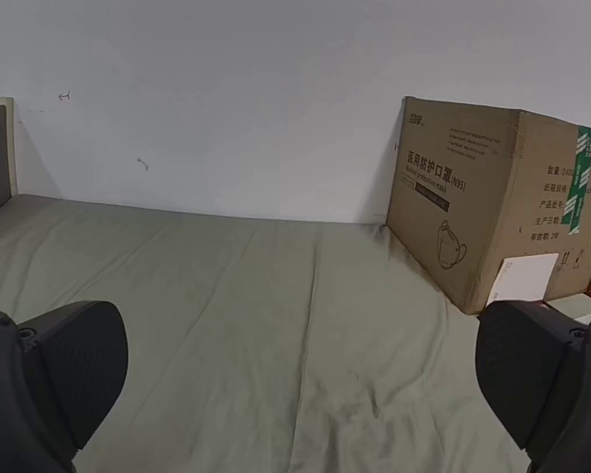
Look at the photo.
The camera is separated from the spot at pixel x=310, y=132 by 43 in.
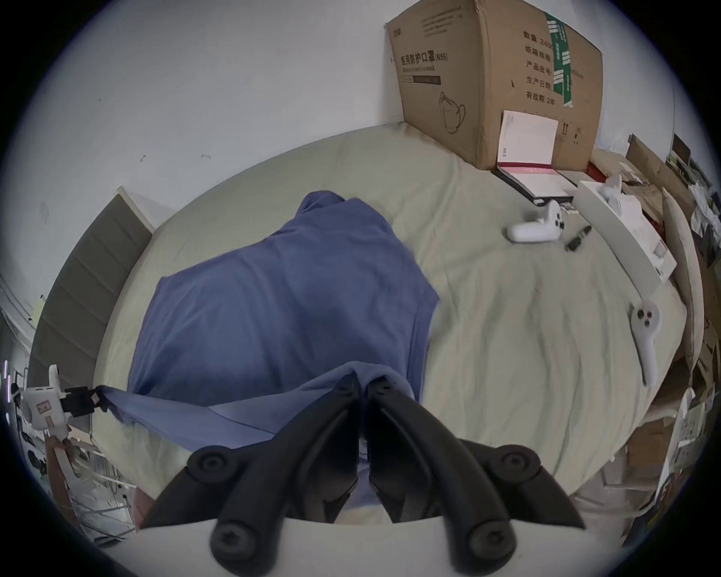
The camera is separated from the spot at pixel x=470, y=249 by 11 in.
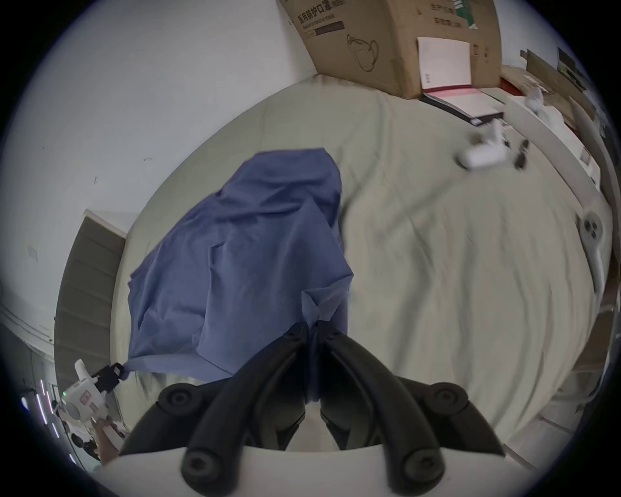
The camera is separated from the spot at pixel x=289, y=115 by 17 in.
